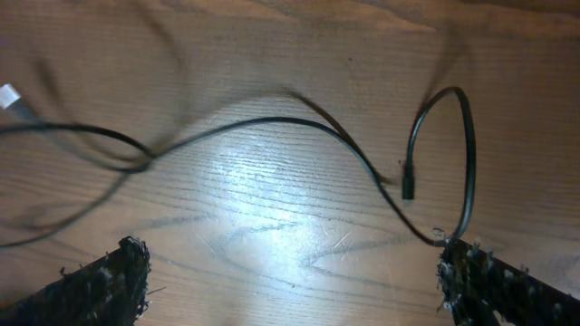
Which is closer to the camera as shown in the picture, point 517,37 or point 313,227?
point 517,37

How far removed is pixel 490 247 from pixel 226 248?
10.17 inches

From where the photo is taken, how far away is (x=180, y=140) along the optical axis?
10.43 inches

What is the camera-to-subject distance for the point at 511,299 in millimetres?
64

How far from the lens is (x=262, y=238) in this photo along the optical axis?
0.971ft

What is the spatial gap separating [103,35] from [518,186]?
372mm

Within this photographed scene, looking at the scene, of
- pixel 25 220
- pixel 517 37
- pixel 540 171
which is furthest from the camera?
pixel 25 220

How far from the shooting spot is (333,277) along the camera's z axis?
306 millimetres

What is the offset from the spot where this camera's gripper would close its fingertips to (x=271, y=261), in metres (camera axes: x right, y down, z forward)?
(-0.016, 0.069, 0.210)

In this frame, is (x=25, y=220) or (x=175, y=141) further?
(x=25, y=220)

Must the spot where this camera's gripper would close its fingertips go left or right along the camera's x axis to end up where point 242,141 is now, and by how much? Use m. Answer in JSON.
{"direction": "left", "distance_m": 0.039}

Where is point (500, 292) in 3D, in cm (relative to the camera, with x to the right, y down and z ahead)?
(4.9, 3.0, 6.7)

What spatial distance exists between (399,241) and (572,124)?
0.549 feet

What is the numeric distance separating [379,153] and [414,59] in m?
0.079

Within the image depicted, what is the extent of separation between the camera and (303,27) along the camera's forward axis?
22.3 cm

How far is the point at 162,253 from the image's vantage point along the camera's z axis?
0.313 metres

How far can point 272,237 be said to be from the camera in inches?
11.60

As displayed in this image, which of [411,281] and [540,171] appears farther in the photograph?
[411,281]

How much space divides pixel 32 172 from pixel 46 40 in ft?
0.437

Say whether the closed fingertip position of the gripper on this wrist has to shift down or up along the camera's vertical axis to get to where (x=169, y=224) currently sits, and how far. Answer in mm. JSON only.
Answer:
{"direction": "down", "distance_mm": 29}

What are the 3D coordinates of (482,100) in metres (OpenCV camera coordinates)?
(0.154, -0.049, 0.231)

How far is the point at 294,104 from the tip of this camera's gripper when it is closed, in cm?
17.1

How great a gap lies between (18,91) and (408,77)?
1.104 feet

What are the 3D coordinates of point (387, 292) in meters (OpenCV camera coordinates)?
(0.105, 0.137, 0.307)

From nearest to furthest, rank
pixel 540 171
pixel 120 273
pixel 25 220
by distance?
pixel 120 273 → pixel 540 171 → pixel 25 220

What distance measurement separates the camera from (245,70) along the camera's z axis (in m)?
0.238

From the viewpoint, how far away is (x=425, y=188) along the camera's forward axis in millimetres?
262
